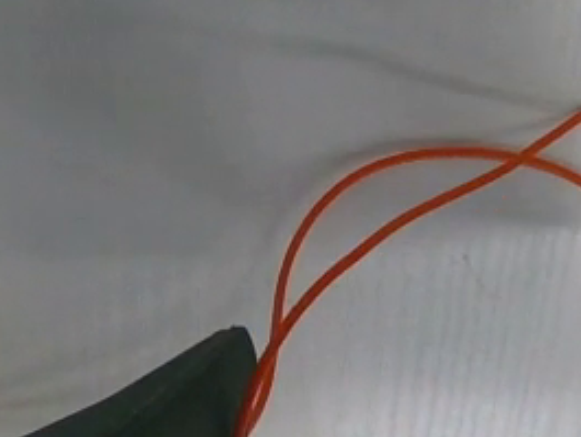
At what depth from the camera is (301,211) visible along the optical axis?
0.165 m

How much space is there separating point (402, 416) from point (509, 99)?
0.074 meters

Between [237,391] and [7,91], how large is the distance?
0.066 meters

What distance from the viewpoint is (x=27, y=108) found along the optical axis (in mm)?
162

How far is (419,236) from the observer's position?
0.543ft

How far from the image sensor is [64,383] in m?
0.187

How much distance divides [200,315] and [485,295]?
0.057 metres

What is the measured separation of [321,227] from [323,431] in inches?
1.95

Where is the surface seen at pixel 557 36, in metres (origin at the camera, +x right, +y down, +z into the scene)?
(0.047, -0.032, 0.146)

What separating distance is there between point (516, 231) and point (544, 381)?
3.7 centimetres

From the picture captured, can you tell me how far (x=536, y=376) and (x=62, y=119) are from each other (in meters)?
0.106

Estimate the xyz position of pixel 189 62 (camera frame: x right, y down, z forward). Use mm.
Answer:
(-17, -27, 155)

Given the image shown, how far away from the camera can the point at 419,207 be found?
0.163 m

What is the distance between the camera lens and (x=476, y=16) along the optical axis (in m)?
0.147

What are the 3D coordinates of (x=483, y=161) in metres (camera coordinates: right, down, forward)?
(0.036, -0.011, 0.157)

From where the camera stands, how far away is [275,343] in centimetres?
17.8

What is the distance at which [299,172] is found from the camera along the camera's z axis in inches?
6.38

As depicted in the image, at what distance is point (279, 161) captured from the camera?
161 mm
